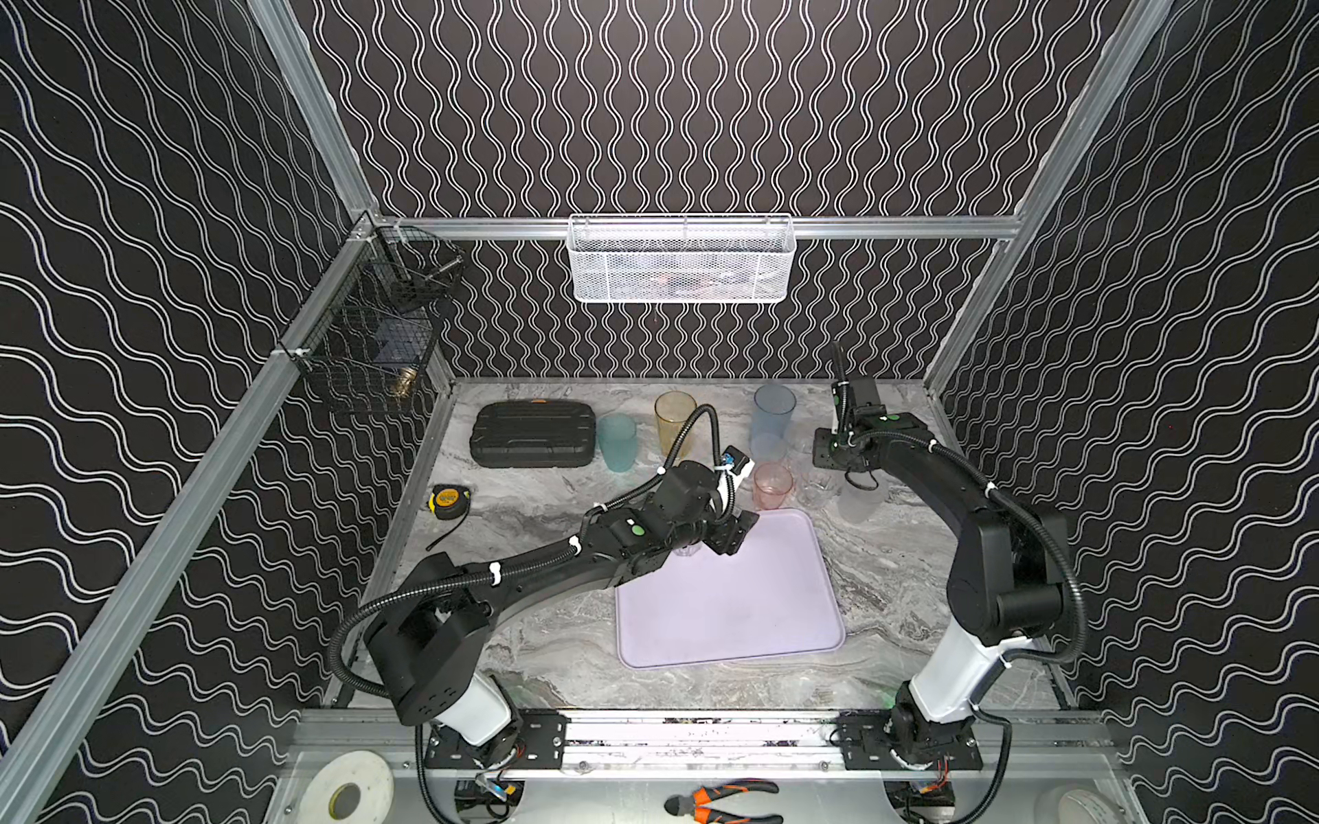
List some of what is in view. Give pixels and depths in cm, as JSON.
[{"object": "black plastic tool case", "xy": [507, 434], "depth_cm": 104.0}, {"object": "white wire mesh basket", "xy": [701, 268], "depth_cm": 62.2}]
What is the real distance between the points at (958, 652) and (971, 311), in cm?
77.7
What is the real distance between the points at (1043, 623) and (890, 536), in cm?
47.2
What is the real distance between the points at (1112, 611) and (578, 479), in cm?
90.3
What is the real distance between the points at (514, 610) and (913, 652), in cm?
69.1
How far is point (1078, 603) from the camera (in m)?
0.418
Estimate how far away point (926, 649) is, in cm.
84.7
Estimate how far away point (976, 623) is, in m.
0.509
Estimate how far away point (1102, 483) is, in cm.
76.7
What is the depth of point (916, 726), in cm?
66.5
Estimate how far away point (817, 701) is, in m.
0.798
